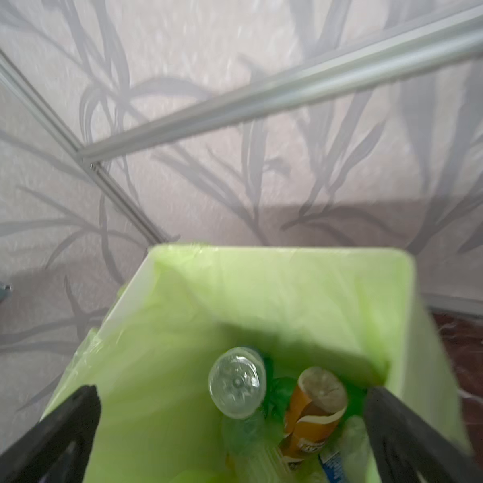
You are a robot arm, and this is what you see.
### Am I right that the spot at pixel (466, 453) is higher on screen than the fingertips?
no

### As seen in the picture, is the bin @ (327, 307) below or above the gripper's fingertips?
above

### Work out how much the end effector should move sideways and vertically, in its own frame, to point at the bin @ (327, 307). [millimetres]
105 mm right / 92 mm down

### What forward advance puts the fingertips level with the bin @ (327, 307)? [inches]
6.2 in

